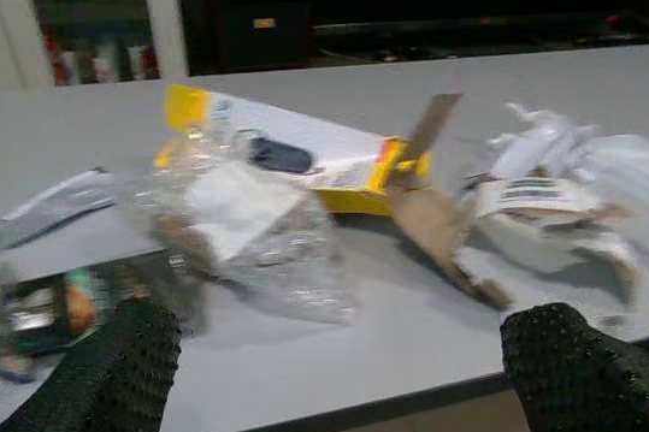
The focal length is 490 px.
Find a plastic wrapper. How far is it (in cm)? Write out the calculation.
Location: (249, 226)
Endpoints: (170, 167), (354, 307)
Apparent size = sqrt((354 - 170)^2 + (307 - 167)^2) = 231 px
Real size: about 13.3 cm
Depth = focal length * real size / apparent size = 490 * 13.3 / 231 = 28.2 cm
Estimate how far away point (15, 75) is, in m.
1.013
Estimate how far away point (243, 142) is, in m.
0.387
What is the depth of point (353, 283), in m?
0.300
